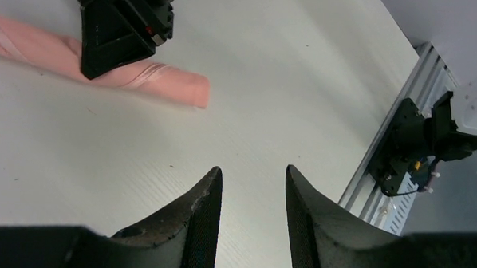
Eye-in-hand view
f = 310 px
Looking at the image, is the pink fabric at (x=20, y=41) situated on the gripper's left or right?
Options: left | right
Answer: left
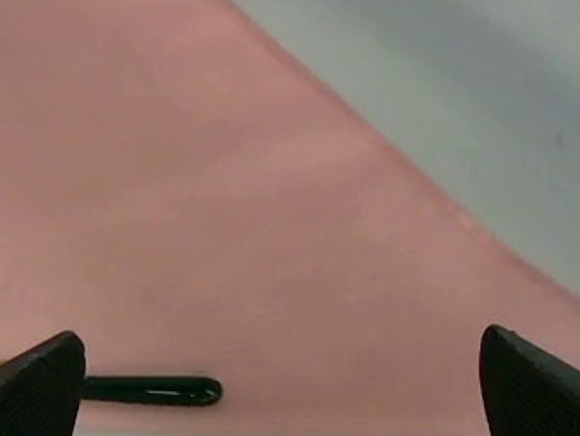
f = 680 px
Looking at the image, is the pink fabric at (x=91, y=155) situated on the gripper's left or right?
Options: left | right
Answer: left
